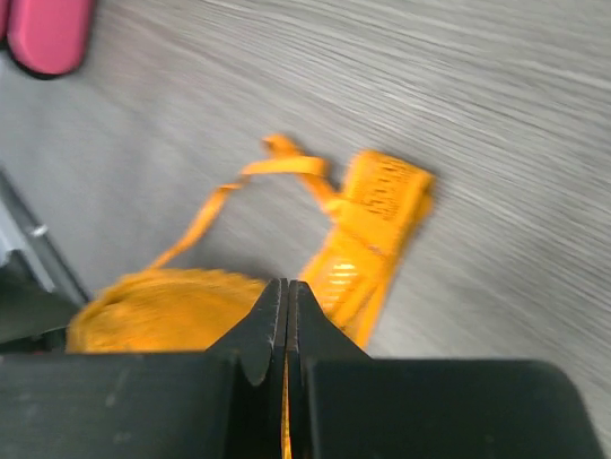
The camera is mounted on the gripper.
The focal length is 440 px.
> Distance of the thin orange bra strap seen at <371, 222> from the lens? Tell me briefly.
The depth is 200 mm.
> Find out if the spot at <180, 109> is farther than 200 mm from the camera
Yes.
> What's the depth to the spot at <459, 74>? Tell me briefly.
The spot at <459, 74> sits about 186 mm away.
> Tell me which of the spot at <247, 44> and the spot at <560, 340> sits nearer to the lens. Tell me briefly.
the spot at <560, 340>
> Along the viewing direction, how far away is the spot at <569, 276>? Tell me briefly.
Its depth is about 160 mm.
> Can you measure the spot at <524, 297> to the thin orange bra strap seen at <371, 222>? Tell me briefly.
69 mm
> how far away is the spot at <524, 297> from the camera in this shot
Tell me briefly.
169 mm or so.
